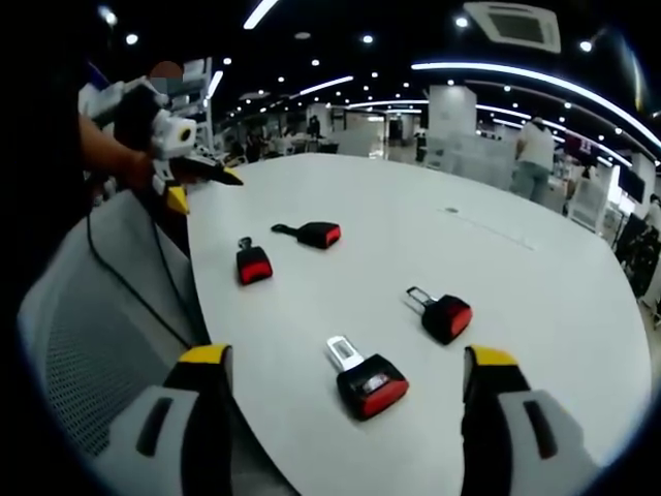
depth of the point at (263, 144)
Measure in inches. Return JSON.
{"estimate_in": 201.4}
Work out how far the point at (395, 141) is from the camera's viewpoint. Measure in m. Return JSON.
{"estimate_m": 5.397}
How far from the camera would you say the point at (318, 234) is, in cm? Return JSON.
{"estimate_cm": 37.3}
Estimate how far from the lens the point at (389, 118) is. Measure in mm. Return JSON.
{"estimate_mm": 5196}
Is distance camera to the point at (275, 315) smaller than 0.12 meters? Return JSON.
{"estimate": false}
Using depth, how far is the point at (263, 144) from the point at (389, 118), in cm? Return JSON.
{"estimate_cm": 357.6}
